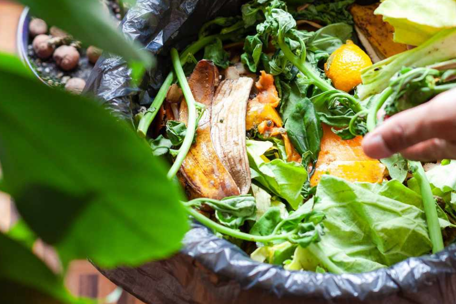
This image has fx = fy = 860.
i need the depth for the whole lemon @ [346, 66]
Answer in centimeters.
Estimated at 87.9 cm.
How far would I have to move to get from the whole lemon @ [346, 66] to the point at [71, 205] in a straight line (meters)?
My estimate is 0.451 m.
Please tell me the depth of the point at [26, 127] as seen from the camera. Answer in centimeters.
The camera is 47.1 cm from the point at [26, 127].
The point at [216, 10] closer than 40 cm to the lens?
No
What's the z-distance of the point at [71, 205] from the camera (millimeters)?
The point at [71, 205] sits about 472 mm away.
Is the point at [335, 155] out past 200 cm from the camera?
No
